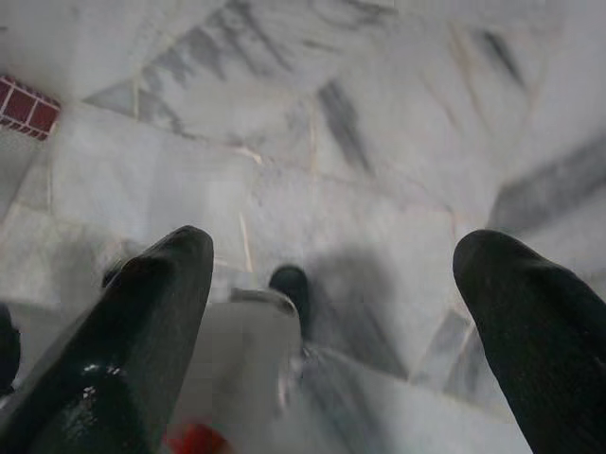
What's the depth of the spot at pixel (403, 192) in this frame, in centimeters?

63.7 centimeters

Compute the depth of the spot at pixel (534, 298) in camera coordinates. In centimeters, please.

6.9 centimeters

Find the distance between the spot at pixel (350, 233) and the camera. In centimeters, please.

63.8 centimeters

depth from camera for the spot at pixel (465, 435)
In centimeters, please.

60.6 centimeters

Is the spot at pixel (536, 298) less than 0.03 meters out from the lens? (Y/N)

N

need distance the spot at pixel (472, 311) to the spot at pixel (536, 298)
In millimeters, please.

28 millimeters

